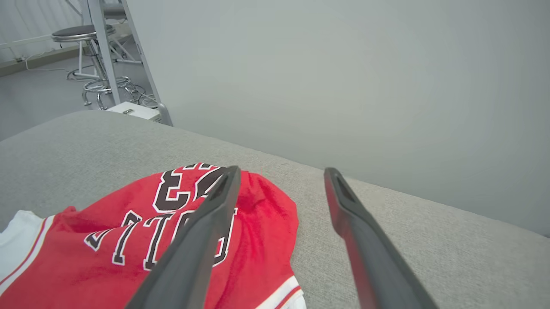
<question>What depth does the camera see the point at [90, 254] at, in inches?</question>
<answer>It's roughly 8.0in from the lens.</answer>
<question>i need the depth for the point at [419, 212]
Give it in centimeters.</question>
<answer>It's 29.5cm away.</answer>
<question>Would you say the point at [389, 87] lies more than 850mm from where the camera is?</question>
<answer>No.</answer>
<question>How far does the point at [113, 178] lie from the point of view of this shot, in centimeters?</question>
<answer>About 32.0cm.</answer>
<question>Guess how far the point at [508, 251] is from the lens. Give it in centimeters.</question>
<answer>I'd estimate 24.7cm.</answer>
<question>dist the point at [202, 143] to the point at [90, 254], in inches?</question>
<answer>I'd say 9.9in.</answer>
